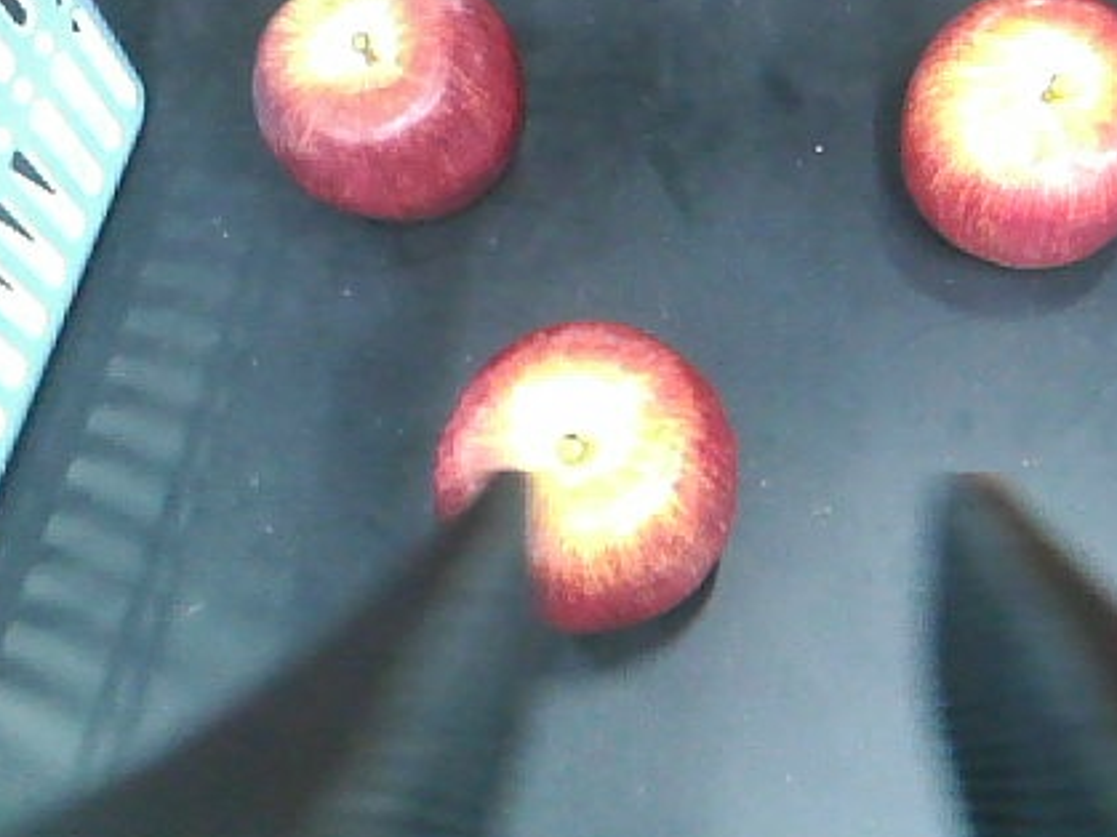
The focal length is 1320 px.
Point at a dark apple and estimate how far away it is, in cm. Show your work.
Pixel: (385, 73)
Endpoints: (254, 91), (521, 91)
Size in pixels = 521 - 254 = 267 px
Physical size ≈ 7.6 cm
Distance from the camera = focal length * physical size / size in pixels = 1320 * 7.6 / 267 = 37.6 cm
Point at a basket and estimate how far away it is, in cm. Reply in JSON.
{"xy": [17, 105], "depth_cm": 36.9}
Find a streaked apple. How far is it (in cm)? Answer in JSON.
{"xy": [1038, 139], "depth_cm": 36.7}
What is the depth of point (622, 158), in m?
0.443
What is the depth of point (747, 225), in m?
0.429
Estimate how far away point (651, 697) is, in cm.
36.1
